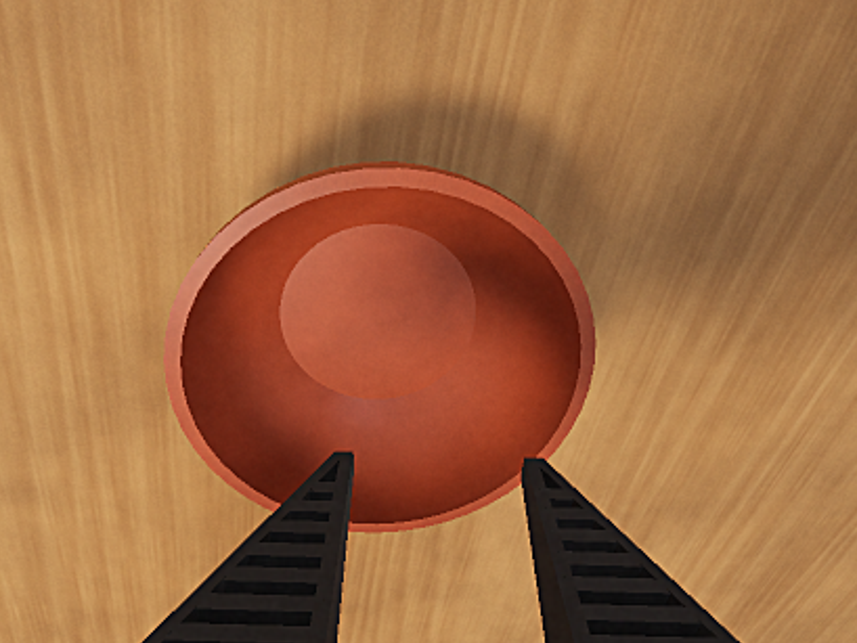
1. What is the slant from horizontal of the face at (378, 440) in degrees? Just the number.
49
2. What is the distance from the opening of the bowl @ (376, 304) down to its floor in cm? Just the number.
4.5
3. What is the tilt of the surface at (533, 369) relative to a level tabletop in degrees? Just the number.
61
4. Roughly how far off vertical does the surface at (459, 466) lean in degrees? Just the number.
21
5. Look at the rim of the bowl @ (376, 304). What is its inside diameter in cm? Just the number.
12.5
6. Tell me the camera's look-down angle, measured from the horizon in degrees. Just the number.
61
